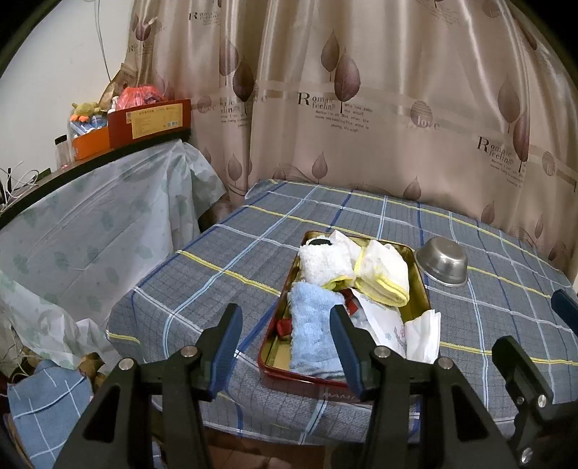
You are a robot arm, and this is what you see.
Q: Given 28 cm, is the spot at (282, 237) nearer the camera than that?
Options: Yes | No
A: No
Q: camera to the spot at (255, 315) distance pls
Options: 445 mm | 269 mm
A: 269 mm
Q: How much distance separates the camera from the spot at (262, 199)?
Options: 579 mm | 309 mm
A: 579 mm
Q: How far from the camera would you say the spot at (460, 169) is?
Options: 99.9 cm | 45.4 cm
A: 45.4 cm
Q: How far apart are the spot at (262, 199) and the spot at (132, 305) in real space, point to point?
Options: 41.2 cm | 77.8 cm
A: 41.2 cm
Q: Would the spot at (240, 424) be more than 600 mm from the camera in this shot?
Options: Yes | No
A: No
